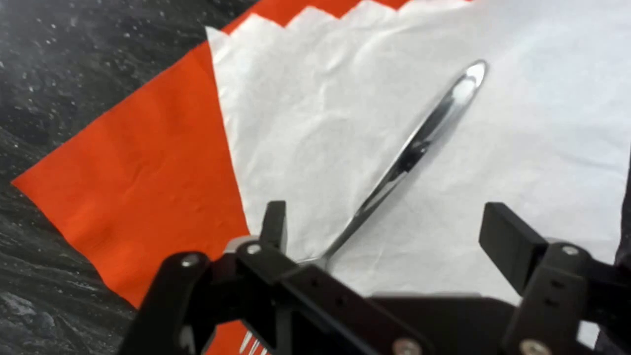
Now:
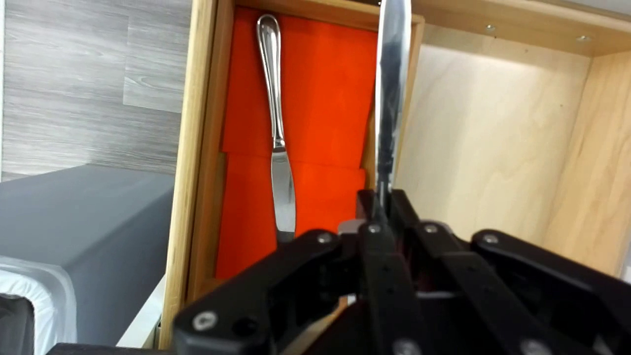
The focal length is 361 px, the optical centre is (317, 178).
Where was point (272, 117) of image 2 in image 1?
out of view
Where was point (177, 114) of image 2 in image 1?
out of view
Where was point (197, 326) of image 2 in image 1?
on the gripper
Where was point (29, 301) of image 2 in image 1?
out of view
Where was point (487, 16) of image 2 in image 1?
out of view
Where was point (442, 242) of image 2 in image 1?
on the gripper
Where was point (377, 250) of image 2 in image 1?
on the gripper
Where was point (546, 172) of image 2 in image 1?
out of view
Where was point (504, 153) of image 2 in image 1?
out of view
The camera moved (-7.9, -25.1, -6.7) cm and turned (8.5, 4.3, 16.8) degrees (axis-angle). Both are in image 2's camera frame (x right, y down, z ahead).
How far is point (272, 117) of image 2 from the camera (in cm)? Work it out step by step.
Same point in image 1: out of view, so can't triangulate
Depth by eye ≈ 31.9 cm
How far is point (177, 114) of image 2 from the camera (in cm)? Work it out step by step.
Same point in image 1: out of view, so can't triangulate
Depth by eye ≈ 100.2 cm
